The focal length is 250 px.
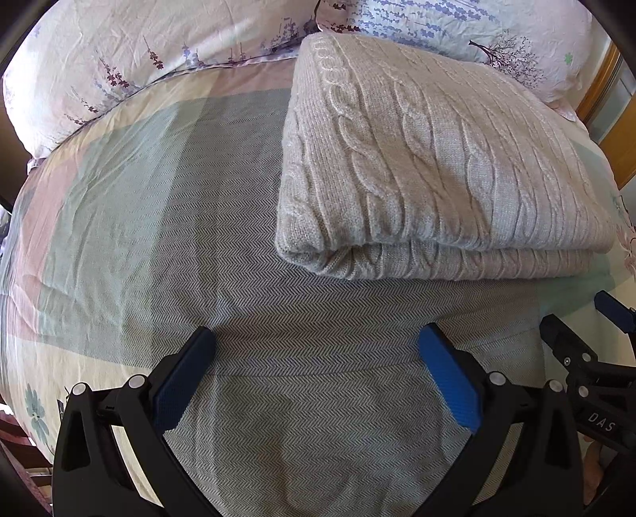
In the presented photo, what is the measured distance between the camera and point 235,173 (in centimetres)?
15.0

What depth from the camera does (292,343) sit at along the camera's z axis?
0.369 feet

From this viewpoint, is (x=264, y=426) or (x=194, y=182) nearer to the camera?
(x=264, y=426)

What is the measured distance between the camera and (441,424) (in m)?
0.09

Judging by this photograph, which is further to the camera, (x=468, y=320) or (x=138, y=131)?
(x=138, y=131)

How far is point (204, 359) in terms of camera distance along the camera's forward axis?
0.318 feet

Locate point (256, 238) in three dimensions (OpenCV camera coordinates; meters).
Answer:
(-0.032, -0.014, 0.132)

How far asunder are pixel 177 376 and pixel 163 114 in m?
0.25

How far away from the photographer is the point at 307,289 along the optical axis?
122 mm

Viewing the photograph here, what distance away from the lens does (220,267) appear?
0.13 meters

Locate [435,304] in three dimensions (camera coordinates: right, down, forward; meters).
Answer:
(0.064, 0.022, 0.118)

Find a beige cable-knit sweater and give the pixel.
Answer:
(437,159)

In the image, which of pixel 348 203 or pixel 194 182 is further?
pixel 194 182

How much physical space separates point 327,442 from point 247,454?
4.0cm

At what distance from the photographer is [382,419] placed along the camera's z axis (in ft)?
0.32

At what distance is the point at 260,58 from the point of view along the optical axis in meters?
0.21

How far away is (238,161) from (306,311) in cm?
11.2

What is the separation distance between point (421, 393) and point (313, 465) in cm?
6.4
